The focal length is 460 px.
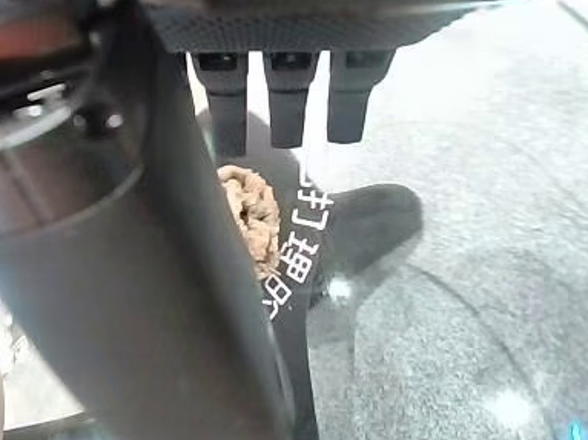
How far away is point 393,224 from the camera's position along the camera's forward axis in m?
0.649

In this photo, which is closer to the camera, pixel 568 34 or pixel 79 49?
pixel 79 49

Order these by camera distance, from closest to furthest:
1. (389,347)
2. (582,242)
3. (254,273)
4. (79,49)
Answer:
(79,49) → (254,273) → (582,242) → (389,347)

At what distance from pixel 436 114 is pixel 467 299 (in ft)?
0.830

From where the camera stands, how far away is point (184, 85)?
0.079 m

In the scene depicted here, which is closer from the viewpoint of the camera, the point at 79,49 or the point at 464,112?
the point at 79,49

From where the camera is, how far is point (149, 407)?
0.274 ft

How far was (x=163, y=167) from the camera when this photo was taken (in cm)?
6.5

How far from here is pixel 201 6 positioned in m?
0.059

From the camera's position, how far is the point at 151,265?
0.225ft

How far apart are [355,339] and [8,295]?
61.5cm

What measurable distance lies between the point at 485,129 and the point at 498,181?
0.238 feet

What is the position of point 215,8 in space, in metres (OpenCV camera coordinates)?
(-0.011, -0.029, 0.060)

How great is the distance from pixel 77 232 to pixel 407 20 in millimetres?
56

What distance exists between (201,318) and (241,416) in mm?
30

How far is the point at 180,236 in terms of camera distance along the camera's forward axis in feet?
0.234

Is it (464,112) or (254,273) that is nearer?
(254,273)

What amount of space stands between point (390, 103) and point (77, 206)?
69.1cm

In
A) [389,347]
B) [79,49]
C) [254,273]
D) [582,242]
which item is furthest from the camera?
[389,347]

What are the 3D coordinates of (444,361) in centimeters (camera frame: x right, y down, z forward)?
(17.5, 16.4, 58.7)

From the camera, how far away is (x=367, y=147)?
709mm

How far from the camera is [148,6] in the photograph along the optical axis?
6.0cm

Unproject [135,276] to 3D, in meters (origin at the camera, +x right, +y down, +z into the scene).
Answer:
(-0.024, 0.008, 0.068)
